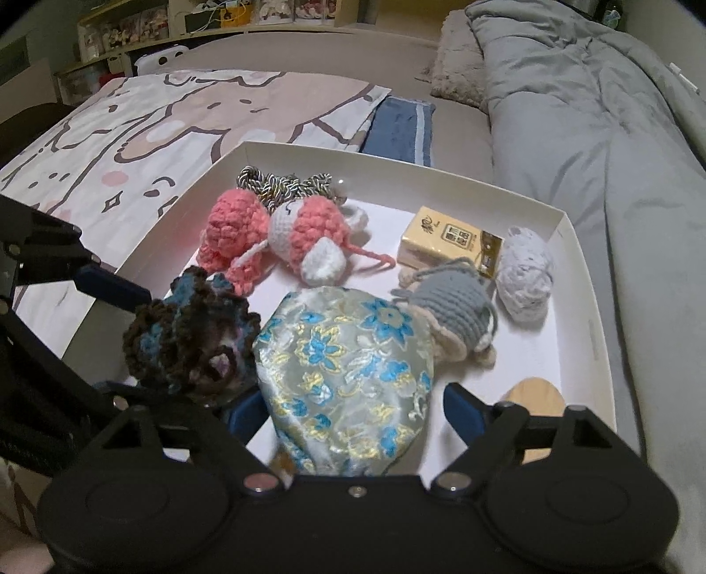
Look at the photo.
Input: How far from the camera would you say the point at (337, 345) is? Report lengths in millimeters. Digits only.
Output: 124
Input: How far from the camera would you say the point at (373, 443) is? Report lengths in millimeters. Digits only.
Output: 101
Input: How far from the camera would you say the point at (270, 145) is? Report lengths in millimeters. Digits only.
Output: 271
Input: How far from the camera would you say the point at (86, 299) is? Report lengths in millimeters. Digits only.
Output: 210
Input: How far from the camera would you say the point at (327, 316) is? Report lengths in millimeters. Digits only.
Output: 132
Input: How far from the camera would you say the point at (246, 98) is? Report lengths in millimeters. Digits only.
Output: 438
